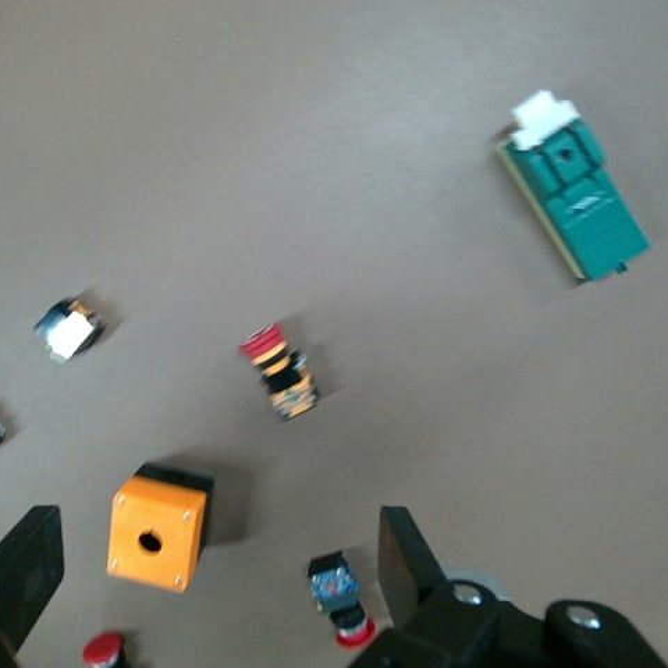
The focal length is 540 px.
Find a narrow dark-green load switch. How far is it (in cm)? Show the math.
Location: (554, 156)
Opposite edges: (521, 104), (624, 269)
Apparent size = sqrt((624 - 521)^2 + (269 - 104)^2) = 195 px
Actual size ≈ 14.0 cm
Distance from the camera = focal length * actual size / apparent size = 540 * 14.0 / 195 = 38.8 cm
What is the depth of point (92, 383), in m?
0.502
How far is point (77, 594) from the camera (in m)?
0.556
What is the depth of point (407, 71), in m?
0.406
